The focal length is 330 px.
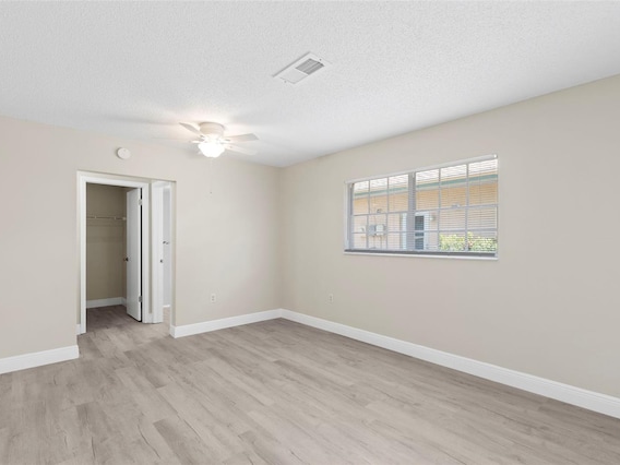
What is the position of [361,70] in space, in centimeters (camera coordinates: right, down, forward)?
(38, -119, 244)

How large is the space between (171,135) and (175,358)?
2.59m

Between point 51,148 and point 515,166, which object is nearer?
point 515,166

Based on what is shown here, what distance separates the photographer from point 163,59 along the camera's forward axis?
90.4 inches

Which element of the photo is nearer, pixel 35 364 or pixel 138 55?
pixel 138 55

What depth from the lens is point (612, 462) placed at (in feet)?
6.48

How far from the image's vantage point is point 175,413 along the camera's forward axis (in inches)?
103

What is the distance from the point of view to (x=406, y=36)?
203 cm

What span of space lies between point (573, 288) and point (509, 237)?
64cm

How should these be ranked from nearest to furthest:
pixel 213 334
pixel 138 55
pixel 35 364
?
pixel 138 55 → pixel 35 364 → pixel 213 334

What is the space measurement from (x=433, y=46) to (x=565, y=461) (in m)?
2.69

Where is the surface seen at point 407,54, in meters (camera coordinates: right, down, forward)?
(0.66, -1.19, 2.22)

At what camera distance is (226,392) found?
2955 millimetres

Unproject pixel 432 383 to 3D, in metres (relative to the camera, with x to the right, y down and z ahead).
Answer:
(1.14, 1.40, 3.07)

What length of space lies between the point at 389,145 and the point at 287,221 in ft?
7.36

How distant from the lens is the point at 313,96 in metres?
2.90

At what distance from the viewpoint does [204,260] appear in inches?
193

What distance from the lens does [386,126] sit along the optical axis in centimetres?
365

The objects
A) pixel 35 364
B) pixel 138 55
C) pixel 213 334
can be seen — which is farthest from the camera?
pixel 213 334

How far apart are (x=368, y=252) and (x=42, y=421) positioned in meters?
3.51

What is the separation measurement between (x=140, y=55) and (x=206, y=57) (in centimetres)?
43

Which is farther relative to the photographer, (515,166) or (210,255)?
(210,255)

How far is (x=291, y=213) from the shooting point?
5.58 meters
